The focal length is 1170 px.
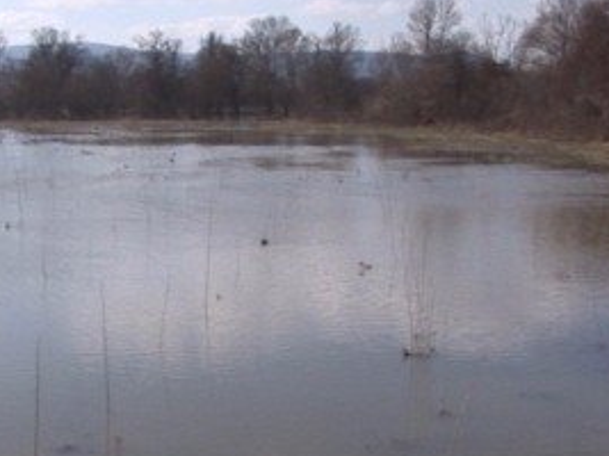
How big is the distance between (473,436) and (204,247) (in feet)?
31.6

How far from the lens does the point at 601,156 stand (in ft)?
153

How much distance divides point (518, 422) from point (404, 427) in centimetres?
94

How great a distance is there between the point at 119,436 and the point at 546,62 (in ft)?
192

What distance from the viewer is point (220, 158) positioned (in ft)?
143

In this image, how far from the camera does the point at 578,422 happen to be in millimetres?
9450

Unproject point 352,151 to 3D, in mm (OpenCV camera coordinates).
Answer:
(1943, -3160, 49362)

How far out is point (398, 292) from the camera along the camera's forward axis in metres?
14.5

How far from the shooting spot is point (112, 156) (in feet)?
147

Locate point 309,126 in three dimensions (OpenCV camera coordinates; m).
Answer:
(0.23, -6.67, 77.98)

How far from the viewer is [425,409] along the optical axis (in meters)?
9.62

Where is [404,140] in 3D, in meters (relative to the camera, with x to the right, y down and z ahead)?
(5.03, -4.44, 60.67)

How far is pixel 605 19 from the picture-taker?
188 ft

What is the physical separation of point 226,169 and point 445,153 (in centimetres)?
1355

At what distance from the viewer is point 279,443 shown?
339 inches

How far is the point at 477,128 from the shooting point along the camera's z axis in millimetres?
64899
